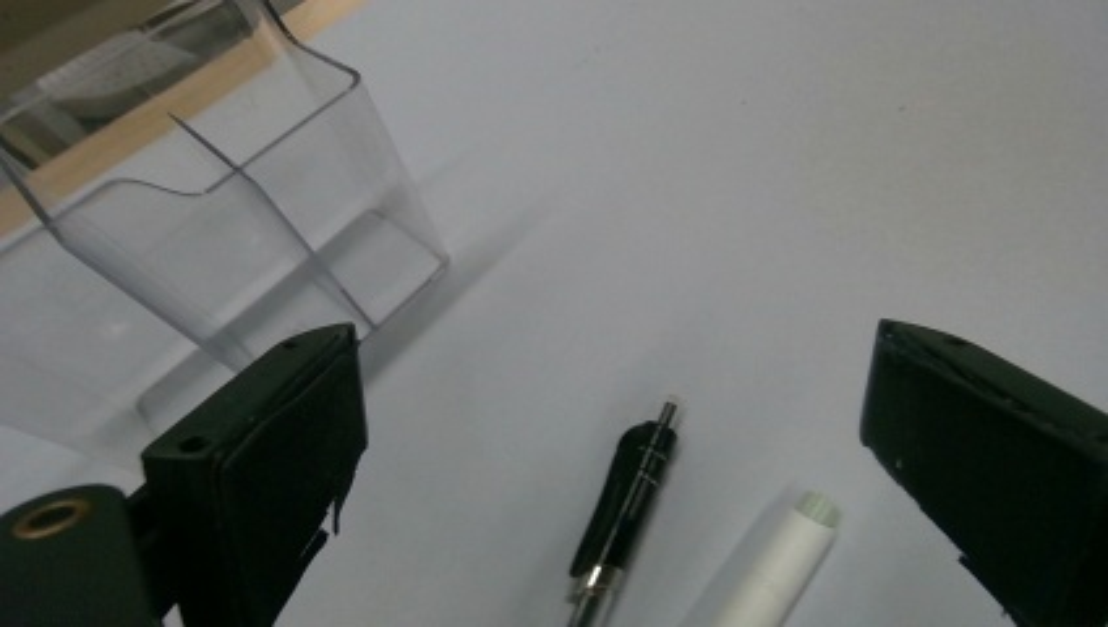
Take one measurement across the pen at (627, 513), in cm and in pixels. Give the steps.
Actual span ≈ 1.4 cm
Edges: (598, 502), (645, 520)
Span in the image = √((645 − 598)² + (520 − 502)²) = 50 px
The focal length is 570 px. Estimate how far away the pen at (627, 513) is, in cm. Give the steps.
Depth = focal length × actual span / span in the image = 570 × 1.4 / 50 = 16.0 cm
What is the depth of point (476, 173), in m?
0.262
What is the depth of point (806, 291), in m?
0.200
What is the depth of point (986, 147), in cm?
22.1
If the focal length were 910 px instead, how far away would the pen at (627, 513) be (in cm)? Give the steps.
Depth = focal length × actual span / span in the image = 910 × 1.4 / 50 = 25.5 cm
